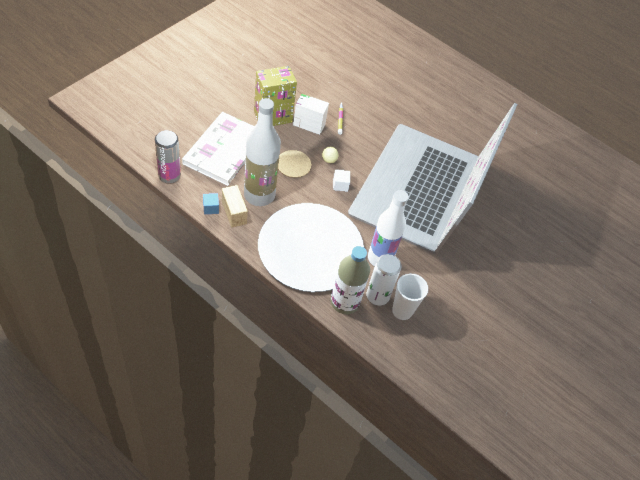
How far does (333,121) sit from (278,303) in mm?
858

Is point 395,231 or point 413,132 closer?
point 395,231

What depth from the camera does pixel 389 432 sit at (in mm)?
2353

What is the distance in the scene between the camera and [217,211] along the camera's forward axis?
1.71 m

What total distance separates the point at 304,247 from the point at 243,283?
0.96 metres

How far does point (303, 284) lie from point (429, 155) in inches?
20.40

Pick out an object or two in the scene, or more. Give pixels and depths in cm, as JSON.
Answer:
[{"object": "book", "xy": [220, 149], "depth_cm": 180.4}, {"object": "plate", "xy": [307, 245], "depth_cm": 169.0}]

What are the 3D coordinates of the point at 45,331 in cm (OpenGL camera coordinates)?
(-70.0, -23.3, -187.1)

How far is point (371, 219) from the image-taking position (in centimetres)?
174.4

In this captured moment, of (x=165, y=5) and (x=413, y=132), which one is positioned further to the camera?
(x=165, y=5)

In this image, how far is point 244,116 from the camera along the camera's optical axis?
1.90m

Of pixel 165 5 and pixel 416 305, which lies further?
pixel 165 5

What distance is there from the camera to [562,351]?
161.2cm

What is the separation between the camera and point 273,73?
1.80 meters

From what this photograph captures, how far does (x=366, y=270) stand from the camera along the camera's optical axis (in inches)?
58.73

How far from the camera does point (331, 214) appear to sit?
1738mm

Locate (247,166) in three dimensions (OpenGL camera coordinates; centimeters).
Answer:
(-16.3, 16.5, -165.1)

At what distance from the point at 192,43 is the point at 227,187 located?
56.1 cm
